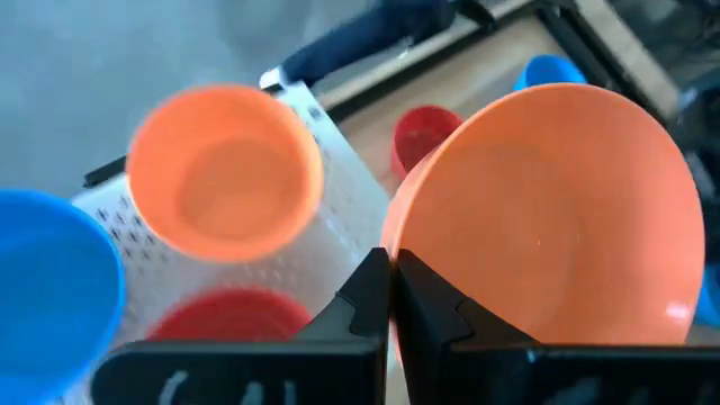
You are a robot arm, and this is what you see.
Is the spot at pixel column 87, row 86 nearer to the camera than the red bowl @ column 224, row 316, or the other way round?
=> red bowl @ column 224, row 316
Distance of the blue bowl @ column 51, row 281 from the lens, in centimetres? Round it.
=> 23
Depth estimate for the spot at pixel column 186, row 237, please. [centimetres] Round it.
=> 23
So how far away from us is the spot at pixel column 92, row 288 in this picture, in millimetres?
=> 225
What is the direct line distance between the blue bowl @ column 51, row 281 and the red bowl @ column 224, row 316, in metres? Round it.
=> 0.11
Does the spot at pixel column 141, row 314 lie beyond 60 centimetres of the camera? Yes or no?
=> no
